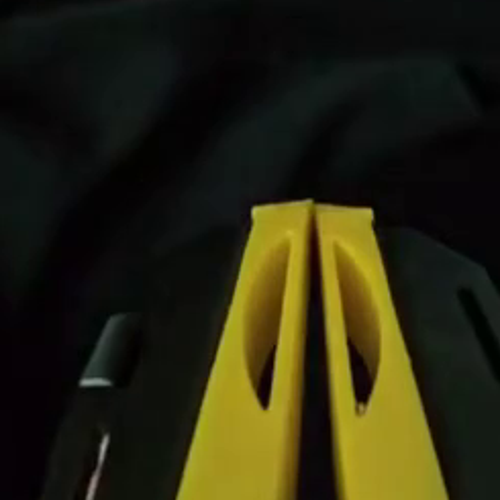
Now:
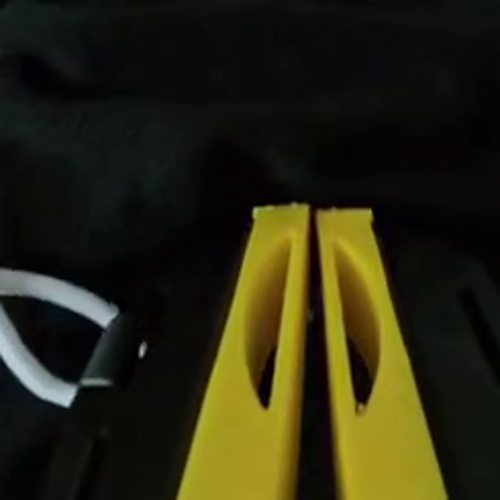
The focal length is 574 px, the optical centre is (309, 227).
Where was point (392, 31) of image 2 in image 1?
out of view
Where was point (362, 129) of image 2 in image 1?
out of view
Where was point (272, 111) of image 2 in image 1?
out of view
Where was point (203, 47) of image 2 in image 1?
out of view
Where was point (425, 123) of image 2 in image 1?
out of view
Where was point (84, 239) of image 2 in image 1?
out of view
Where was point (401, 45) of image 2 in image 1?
out of view
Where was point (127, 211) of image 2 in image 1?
out of view
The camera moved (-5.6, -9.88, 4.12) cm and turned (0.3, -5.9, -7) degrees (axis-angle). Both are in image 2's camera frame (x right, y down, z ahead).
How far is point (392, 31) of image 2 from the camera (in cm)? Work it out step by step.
Match in image 1: out of view, so can't triangulate
Depth by eye ~ 19.9 cm
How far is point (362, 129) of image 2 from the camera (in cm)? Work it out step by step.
Match in image 1: out of view, so can't triangulate
Depth by eye ~ 18.3 cm
